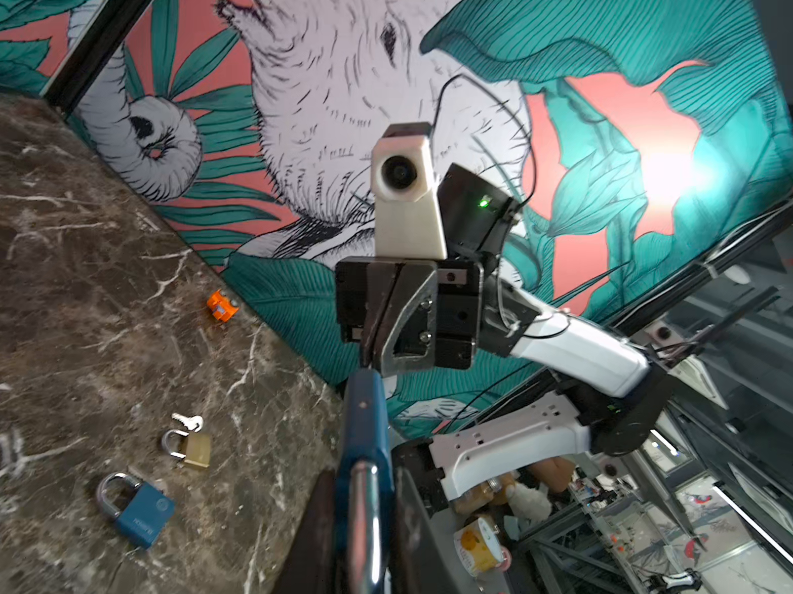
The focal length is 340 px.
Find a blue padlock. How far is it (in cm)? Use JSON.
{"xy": [141, 521], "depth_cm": 27.7}
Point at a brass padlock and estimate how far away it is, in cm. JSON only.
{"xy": [195, 446], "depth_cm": 36.5}
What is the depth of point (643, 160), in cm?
62.6
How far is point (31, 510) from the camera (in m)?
0.240
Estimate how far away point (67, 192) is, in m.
0.452
